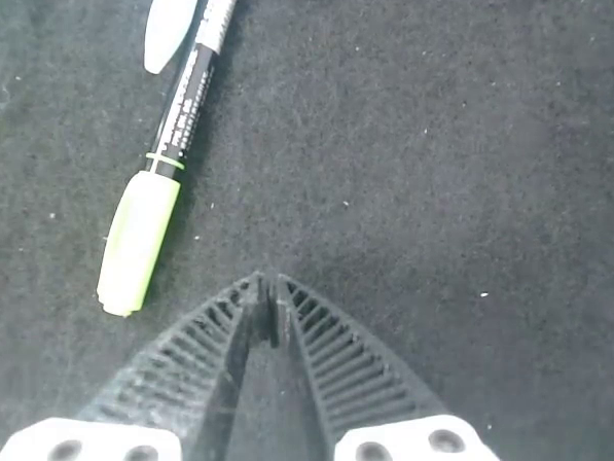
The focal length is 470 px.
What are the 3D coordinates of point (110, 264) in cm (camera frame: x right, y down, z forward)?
(-5.6, 1.0, 13.2)

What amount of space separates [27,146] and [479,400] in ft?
0.51

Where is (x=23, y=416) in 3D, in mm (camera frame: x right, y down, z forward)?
(-87, 57, 141)

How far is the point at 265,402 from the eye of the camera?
5.38 inches

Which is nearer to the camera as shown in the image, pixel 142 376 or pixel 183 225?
pixel 142 376

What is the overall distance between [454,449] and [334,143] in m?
0.09

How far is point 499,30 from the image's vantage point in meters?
0.14

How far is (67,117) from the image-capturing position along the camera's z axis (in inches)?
5.72

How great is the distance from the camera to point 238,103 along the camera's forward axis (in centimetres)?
14.2

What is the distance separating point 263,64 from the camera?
0.14m

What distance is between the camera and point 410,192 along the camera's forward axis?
0.14 m

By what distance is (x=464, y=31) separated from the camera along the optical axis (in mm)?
139

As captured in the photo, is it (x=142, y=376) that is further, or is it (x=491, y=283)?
(x=491, y=283)

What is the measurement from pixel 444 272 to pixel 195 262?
74 millimetres

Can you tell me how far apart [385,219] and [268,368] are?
0.06 m

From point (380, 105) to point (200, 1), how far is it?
6.2 cm

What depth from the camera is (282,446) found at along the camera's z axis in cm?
13.6

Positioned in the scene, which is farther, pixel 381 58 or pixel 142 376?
pixel 381 58

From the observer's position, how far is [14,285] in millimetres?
144

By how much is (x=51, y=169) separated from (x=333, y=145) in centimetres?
8.8

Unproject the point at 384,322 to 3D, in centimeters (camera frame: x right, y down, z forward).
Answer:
(2.2, 2.7, 13.6)
